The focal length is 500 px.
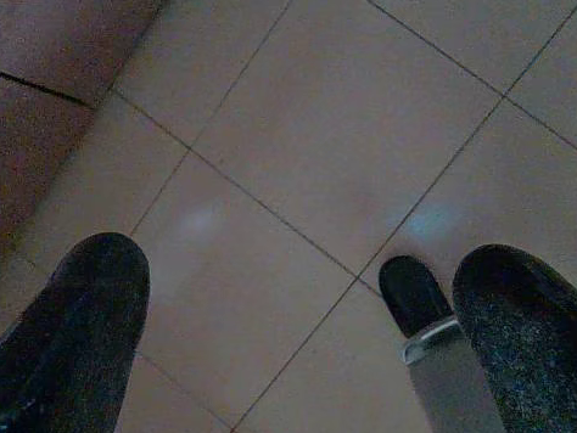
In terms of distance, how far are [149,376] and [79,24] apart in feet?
1.658

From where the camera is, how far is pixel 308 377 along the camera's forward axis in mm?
696

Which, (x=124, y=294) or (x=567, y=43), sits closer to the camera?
(x=124, y=294)

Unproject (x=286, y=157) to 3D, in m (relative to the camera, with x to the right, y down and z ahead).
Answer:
(-0.003, -0.080, 0.673)

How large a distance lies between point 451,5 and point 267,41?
235 mm

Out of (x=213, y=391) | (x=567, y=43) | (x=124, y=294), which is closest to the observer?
(x=124, y=294)

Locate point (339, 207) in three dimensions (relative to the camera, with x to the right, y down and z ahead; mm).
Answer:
(67, -12, 666)

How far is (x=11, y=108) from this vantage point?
0.495m

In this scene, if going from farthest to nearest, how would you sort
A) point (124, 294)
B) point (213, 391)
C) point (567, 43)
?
point (213, 391) → point (567, 43) → point (124, 294)

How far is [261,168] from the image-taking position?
0.682 metres

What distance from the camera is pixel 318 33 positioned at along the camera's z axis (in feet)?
2.129

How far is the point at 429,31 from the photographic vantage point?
62.6cm

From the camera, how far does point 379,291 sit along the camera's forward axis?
679mm

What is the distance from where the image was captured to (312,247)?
680mm

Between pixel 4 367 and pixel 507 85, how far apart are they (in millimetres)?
660

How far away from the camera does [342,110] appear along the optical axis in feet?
2.144

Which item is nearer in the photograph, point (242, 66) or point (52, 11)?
point (52, 11)

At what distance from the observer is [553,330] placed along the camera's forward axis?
0.072 m

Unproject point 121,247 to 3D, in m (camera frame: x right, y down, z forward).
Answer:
(-0.032, 0.006, 0.092)

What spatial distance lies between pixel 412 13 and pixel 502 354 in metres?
0.622

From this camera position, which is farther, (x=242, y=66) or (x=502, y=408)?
(x=242, y=66)

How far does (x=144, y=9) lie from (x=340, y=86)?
0.267 m

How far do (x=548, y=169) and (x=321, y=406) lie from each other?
0.438 m
